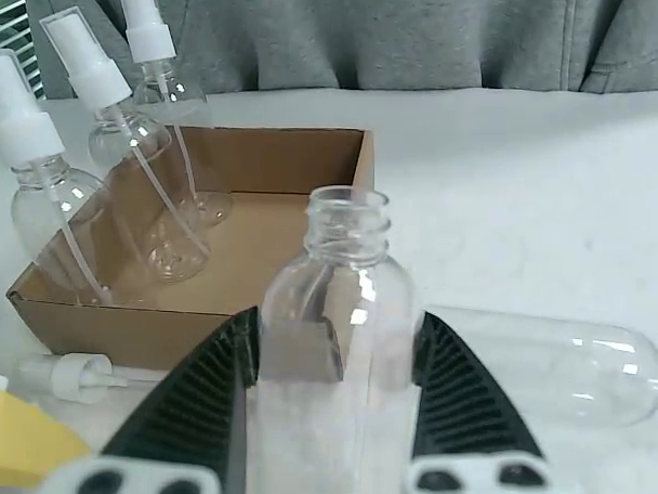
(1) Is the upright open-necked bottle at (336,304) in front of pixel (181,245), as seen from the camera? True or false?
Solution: True
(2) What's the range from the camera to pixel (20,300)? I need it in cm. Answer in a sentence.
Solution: Pixel (20,300) lies at roughly 23.8 cm from the camera.
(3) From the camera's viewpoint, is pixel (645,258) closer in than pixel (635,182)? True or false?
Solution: True
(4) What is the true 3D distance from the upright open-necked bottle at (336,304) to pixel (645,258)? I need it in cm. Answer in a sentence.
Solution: The real-world distance between the upright open-necked bottle at (336,304) and pixel (645,258) is approximately 27.1 cm.
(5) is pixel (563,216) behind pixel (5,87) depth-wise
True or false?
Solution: True
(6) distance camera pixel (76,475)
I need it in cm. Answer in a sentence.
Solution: The scene depth at pixel (76,475) is 7.2 cm.
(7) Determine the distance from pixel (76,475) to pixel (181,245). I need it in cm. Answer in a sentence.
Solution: The real-world distance between pixel (76,475) and pixel (181,245) is approximately 27.3 cm.
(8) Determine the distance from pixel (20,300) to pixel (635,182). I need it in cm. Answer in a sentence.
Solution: In the real scene, pixel (20,300) and pixel (635,182) are separated by 40.2 cm, point to point.
